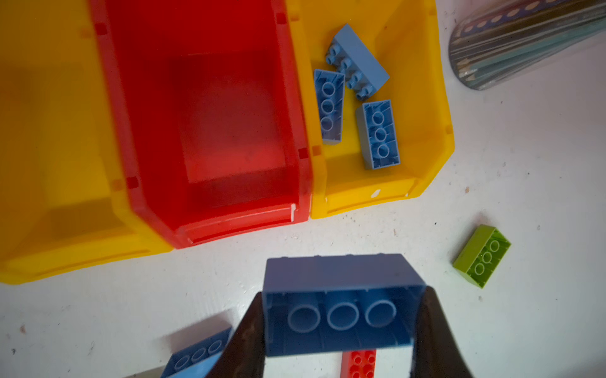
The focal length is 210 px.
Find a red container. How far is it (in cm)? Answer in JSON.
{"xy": [199, 59], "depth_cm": 20.9}
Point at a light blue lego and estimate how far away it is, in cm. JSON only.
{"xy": [350, 57], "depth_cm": 20.2}
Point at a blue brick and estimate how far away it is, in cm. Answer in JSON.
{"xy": [339, 303], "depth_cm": 8.0}
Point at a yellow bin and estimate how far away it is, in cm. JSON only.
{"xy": [394, 26], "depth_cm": 20.3}
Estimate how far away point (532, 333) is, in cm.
29.5
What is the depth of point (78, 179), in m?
0.195
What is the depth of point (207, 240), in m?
0.187
